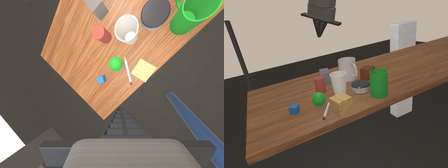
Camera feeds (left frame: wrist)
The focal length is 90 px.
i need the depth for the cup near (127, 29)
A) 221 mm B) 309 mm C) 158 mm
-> B) 309 mm
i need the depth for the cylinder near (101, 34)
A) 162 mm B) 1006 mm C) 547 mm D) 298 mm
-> D) 298 mm
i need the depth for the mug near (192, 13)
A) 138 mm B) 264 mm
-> B) 264 mm
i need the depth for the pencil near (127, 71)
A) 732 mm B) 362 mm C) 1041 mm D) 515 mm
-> B) 362 mm
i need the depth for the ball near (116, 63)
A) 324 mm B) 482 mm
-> A) 324 mm
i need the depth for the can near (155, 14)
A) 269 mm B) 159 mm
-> A) 269 mm
